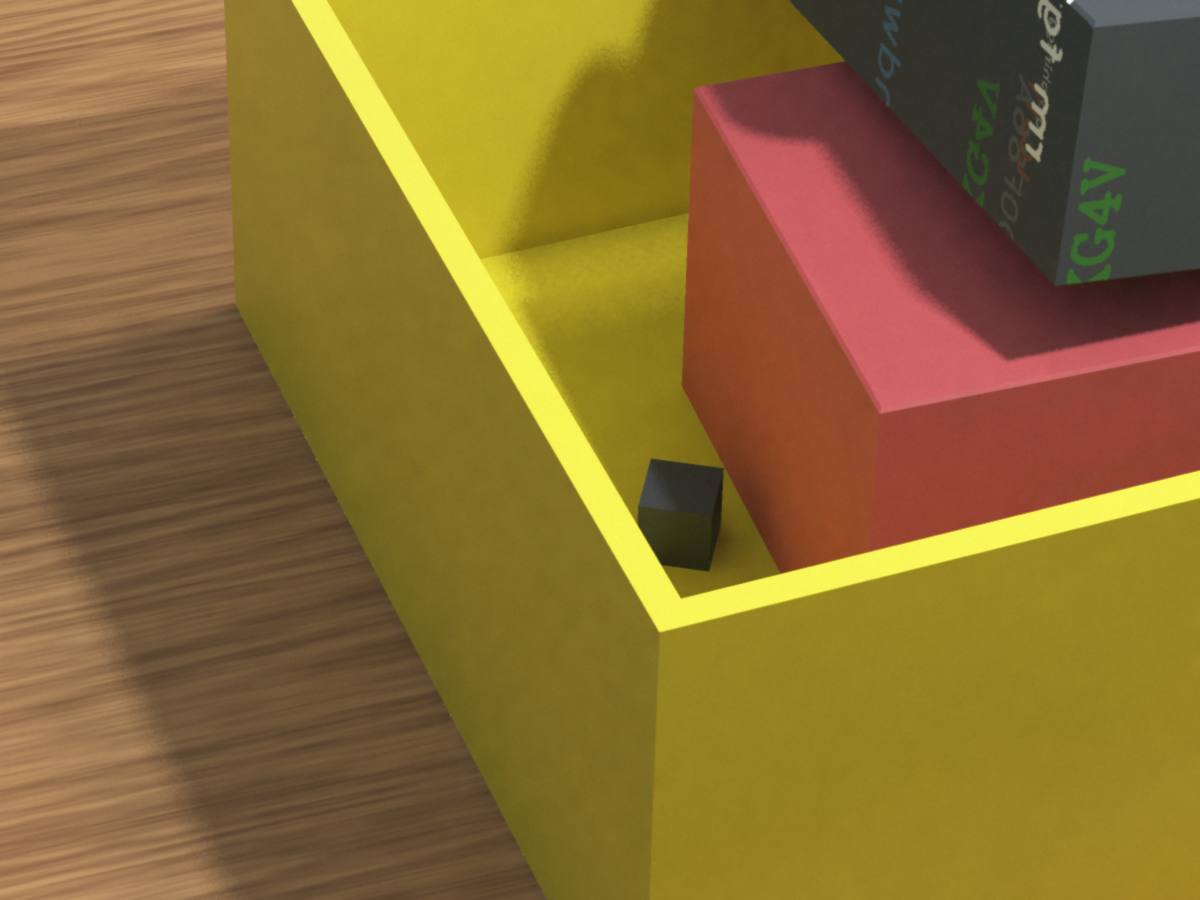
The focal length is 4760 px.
| the surface at (831,295) observed depth | 984 mm |
| camera-to-surface at (1066,878) distance | 946 mm |
| the surface at (506,271) distance to camera | 1127 mm |
